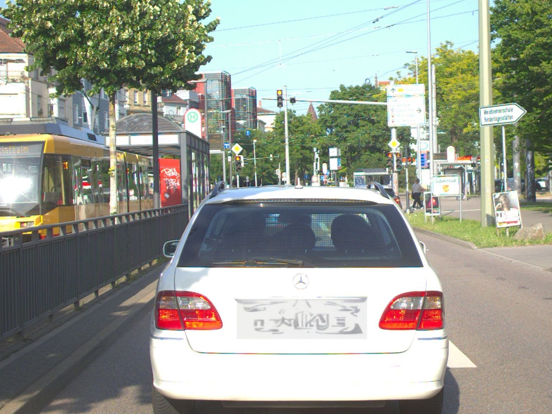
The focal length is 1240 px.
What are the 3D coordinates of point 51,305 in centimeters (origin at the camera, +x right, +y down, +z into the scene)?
(-210, 92, 1166)

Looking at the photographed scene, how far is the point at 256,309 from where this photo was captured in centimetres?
648

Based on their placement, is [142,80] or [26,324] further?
[142,80]

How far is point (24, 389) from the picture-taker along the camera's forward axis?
8.57m

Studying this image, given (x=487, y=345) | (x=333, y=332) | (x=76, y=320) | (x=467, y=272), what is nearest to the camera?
(x=333, y=332)

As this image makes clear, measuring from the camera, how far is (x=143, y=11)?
19215mm

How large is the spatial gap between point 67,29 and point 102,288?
637 centimetres

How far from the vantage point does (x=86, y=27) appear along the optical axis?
19446mm

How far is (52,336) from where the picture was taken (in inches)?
454

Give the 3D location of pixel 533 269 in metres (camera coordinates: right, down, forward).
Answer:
(4.60, 1.11, 22.18)

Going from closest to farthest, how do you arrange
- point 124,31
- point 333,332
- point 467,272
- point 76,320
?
1. point 333,332
2. point 76,320
3. point 124,31
4. point 467,272

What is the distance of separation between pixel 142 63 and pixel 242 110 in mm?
34092

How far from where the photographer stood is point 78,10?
19.4 metres

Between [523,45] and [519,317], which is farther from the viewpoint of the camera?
[523,45]

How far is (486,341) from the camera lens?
39.0 ft

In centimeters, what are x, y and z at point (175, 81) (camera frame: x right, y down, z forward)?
(-161, -199, 1989)

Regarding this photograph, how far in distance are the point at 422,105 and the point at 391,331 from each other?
5221 cm

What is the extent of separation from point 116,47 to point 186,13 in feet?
5.23

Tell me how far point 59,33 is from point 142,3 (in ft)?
4.55

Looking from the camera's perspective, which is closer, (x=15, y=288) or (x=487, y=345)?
(x=15, y=288)

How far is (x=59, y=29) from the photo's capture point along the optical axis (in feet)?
63.3

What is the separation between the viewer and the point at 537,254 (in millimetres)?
26483

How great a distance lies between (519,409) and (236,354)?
2583mm
